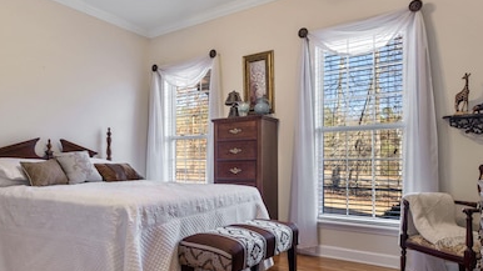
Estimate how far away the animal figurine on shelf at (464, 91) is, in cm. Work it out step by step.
Endpoints: (464, 73), (461, 113)
Real span: about 33.0 cm
Span in pixels = sqrt((464 - 461)^2 + (113 - 73)^2) = 40 px
Focal length: about 350 px
Depth = focal length * real span / span in pixels = 350 * 33.0 / 40 = 288.8 cm
